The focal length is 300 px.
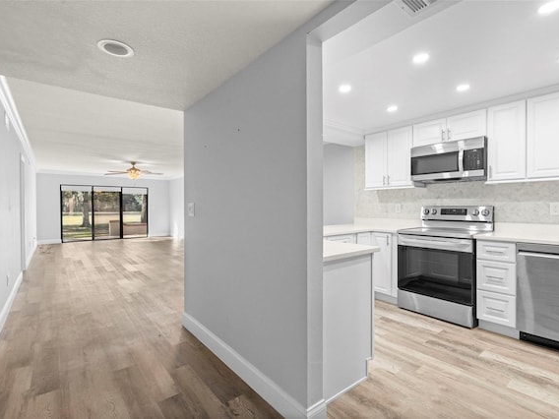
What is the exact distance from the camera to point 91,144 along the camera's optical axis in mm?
5528

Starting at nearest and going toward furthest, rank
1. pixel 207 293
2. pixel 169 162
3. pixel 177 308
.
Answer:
1. pixel 207 293
2. pixel 177 308
3. pixel 169 162

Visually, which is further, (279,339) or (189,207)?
(189,207)

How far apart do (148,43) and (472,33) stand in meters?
1.99

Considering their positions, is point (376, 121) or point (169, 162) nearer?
point (376, 121)

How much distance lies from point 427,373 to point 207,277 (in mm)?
1799

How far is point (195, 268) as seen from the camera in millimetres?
2747

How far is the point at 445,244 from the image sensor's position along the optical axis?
9.97 ft

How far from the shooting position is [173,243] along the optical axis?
965 centimetres

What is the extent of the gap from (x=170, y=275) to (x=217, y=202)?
3212 mm

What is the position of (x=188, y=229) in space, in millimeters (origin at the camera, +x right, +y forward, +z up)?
(-870, 2870, -193)

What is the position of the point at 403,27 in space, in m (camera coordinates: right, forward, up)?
(0.63, 1.50, 0.92)

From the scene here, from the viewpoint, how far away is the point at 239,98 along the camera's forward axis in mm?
2087

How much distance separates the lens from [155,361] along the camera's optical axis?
228cm

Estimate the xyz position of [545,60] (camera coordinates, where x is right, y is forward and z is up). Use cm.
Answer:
(201, 225, 112)

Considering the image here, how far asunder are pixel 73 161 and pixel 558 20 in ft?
29.7

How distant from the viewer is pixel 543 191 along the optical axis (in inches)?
117

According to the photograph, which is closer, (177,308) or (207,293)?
(207,293)

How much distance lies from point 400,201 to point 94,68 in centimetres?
369

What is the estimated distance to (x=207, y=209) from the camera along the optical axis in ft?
8.26

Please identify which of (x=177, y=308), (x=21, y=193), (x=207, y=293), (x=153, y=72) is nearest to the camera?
(x=153, y=72)

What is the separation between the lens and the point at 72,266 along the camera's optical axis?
19.3 ft

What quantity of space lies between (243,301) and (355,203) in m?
3.07
